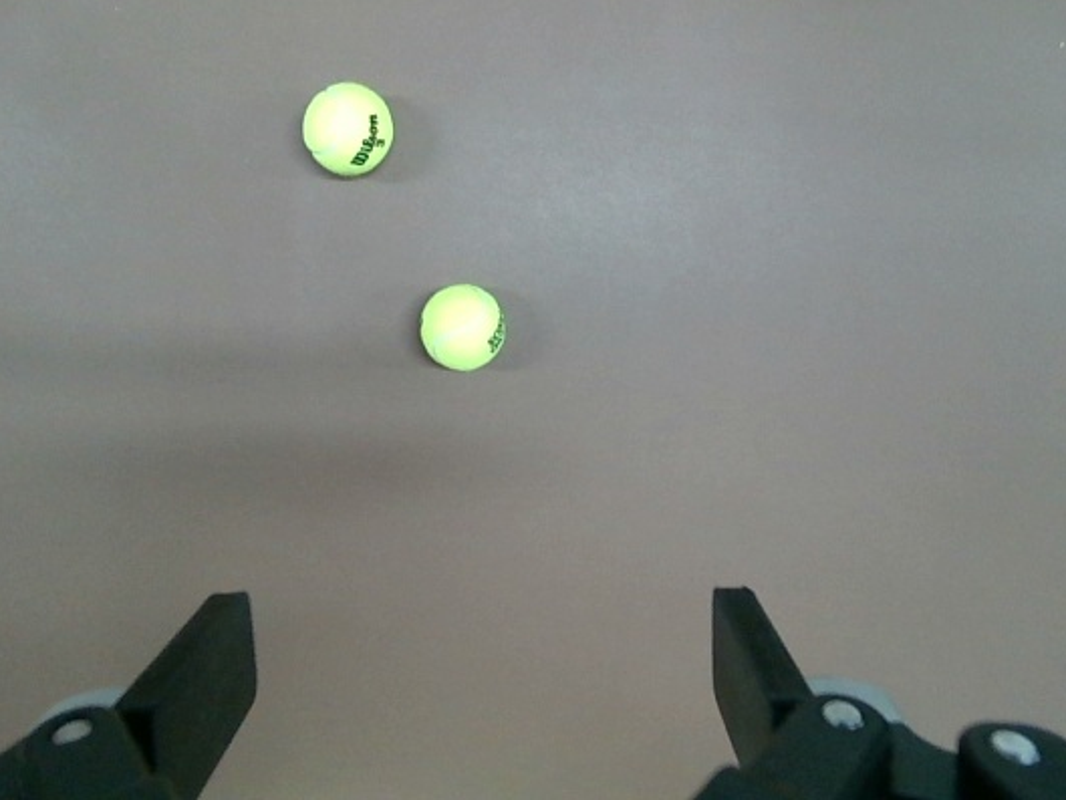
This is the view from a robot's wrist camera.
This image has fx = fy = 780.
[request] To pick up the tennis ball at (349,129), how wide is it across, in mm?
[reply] around 65 mm
